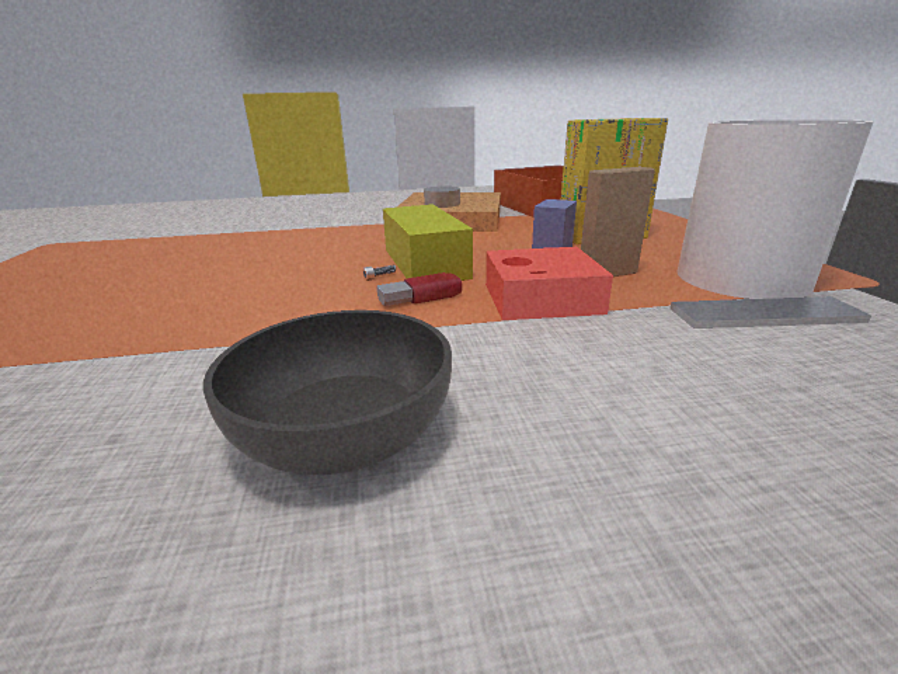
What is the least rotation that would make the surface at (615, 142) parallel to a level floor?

Approx. 90°.

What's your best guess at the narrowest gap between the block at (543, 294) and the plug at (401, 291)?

Approx. 1.8 centimetres.

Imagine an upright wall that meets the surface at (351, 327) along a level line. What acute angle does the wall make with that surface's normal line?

Approx. 83°.

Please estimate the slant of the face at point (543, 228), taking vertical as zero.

Approx. 0°.

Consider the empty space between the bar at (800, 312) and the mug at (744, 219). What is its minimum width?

Approx. 0.6 centimetres.

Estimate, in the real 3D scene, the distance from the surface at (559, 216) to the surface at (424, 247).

Approx. 11.7 centimetres.

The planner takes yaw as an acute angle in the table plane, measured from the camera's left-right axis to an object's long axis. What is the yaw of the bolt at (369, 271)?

Approx. 30°.

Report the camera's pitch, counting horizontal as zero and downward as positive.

Approx. 26°.

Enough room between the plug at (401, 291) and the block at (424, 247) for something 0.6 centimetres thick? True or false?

True.

